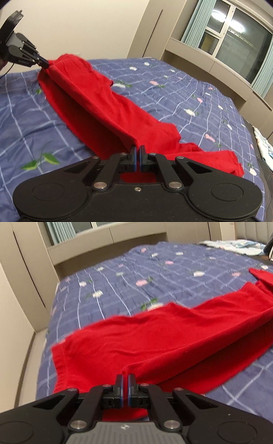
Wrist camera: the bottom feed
Calculate the distance from the spot at <137, 299> to the bed @ <145, 273>. I need it in centimeters. Leave out the unit. -> 25.8
I need to know: is the bed @ <145, 273> nearer the camera than the spot at <166, 398> is? Reply YES or NO. -> NO
depth from camera for the spot at <201, 313>
I need it in centimeters. Leave out the unit. -> 28.2
